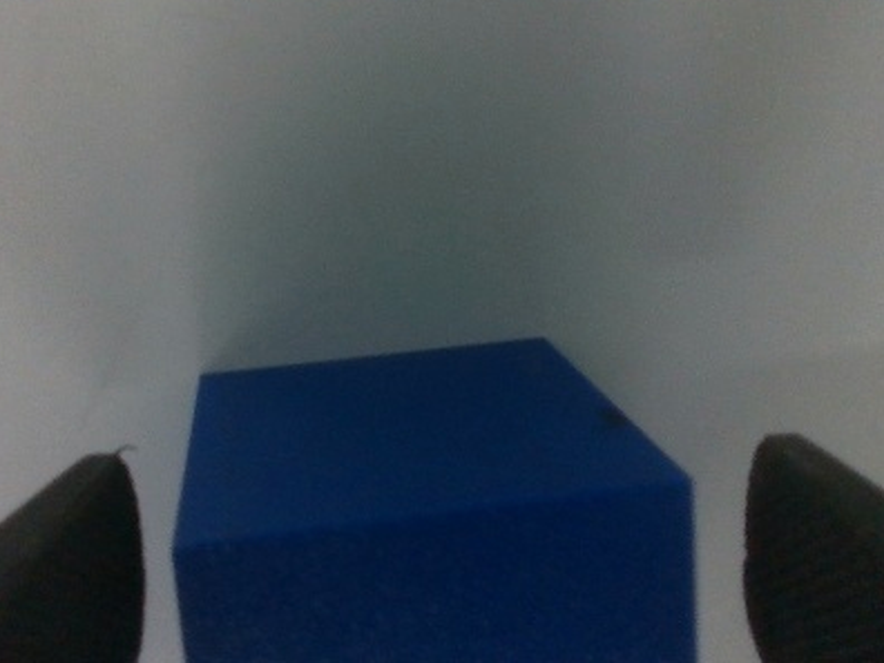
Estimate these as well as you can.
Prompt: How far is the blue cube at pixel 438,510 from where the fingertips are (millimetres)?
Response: 18 mm

